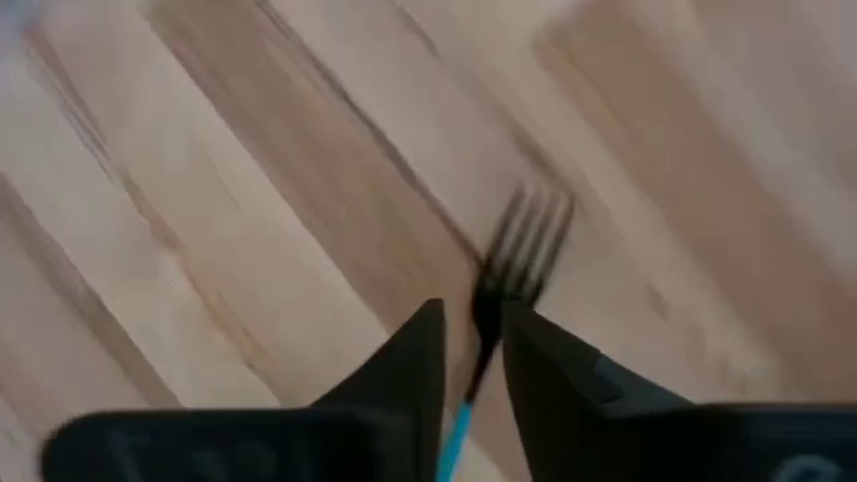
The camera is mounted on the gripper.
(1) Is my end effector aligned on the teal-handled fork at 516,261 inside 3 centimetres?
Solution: Yes
